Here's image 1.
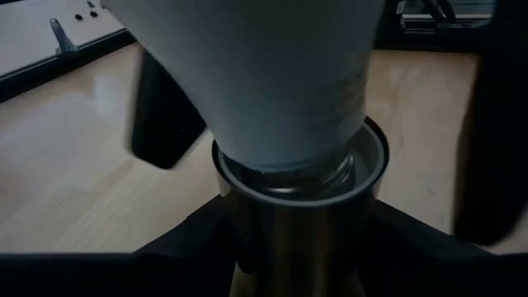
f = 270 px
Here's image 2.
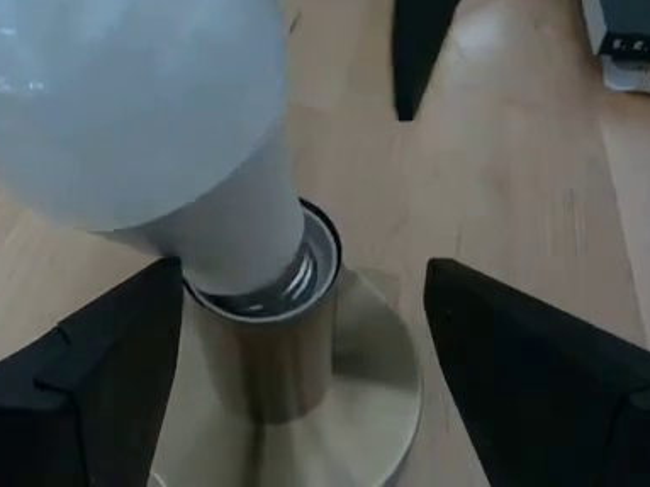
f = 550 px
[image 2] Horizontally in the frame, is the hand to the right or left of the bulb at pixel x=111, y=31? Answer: right
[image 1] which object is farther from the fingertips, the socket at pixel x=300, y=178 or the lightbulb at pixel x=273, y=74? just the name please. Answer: lightbulb
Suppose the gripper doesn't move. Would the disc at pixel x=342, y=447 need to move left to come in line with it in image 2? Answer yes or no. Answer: Yes
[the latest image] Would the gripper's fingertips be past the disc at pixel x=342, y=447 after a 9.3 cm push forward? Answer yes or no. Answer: Yes
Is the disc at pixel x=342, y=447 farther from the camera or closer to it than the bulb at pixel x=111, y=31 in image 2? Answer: farther
